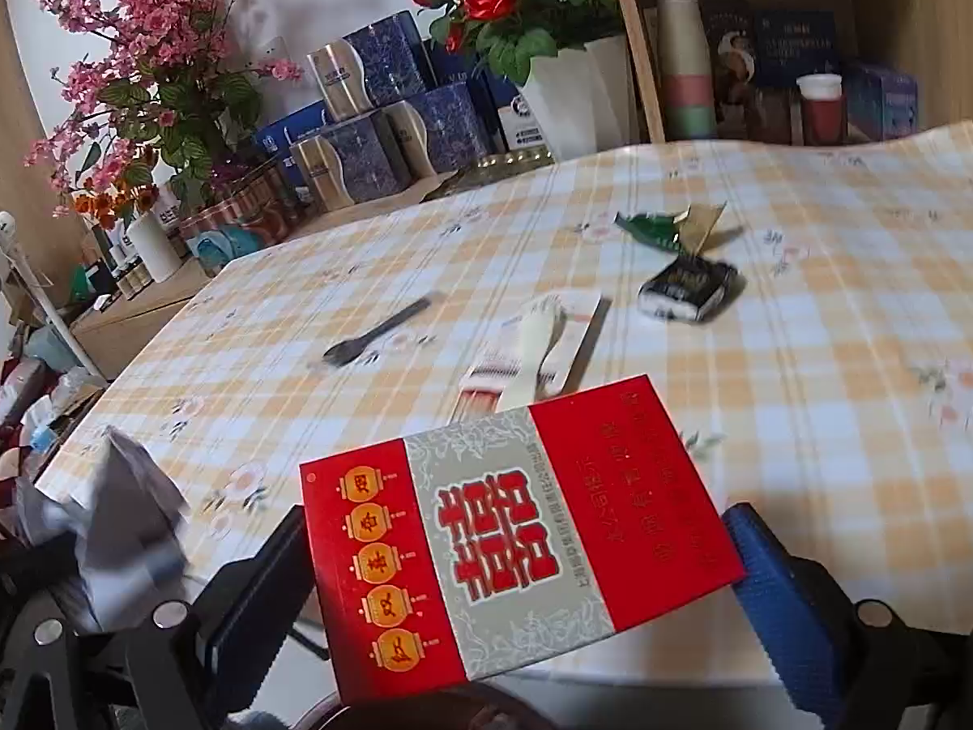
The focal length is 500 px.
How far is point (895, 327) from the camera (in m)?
0.25
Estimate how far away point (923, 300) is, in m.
0.26
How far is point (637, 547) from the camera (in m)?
0.10
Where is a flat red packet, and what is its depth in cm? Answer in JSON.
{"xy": [515, 525], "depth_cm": 9.7}
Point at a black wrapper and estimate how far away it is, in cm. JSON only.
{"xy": [687, 284], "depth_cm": 31.7}
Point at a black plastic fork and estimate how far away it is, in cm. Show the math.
Position in the image: (382, 331)
Opposite edges: (327, 362), (429, 306)
Apparent size = sqrt((429 - 327)^2 + (362 - 306)^2) = 116 px
Real size ≈ 10.0 cm
Depth = focal length * real size / apparent size = 500 * 10.0 / 116 = 43.1 cm
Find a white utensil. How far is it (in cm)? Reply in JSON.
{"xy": [540, 349], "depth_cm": 30.8}
